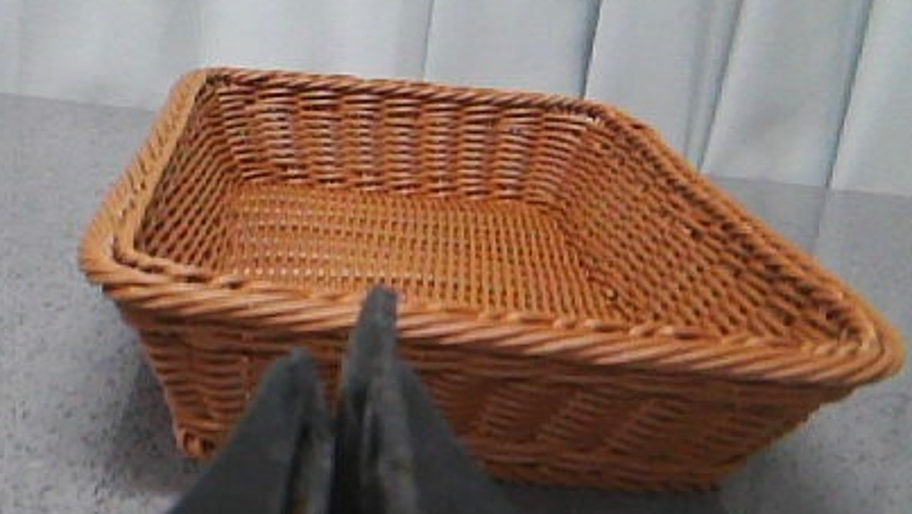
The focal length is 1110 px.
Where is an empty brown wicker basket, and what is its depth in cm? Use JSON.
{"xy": [496, 272], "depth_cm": 50.3}
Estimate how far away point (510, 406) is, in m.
0.32
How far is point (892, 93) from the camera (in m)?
0.79
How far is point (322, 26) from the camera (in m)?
0.78
